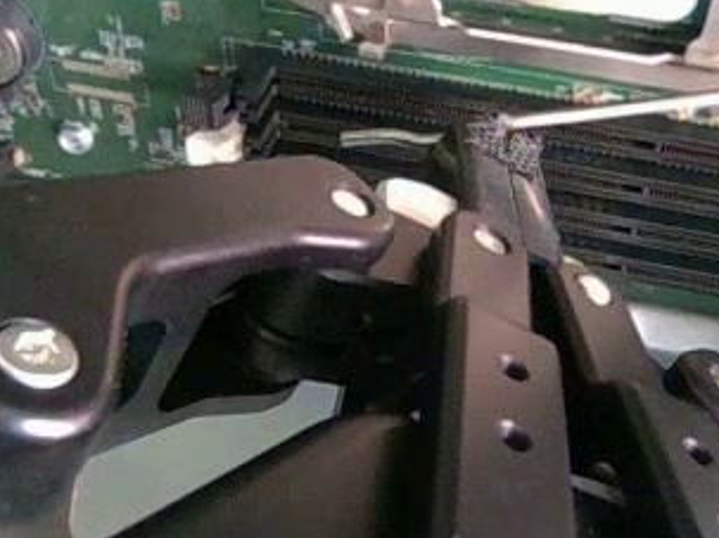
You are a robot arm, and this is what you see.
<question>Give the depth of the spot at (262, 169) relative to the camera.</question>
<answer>11.3 cm</answer>
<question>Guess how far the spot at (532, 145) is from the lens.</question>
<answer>15.5 cm</answer>
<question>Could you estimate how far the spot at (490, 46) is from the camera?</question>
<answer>15.9 cm</answer>
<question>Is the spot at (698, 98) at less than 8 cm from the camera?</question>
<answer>No</answer>
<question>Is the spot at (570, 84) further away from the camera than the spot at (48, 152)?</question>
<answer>No</answer>
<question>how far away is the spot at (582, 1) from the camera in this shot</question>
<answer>14.1 cm</answer>
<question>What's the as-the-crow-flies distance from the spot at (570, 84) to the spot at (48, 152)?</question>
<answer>11.8 cm</answer>
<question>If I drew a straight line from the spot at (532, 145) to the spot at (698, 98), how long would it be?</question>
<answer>2.9 cm</answer>
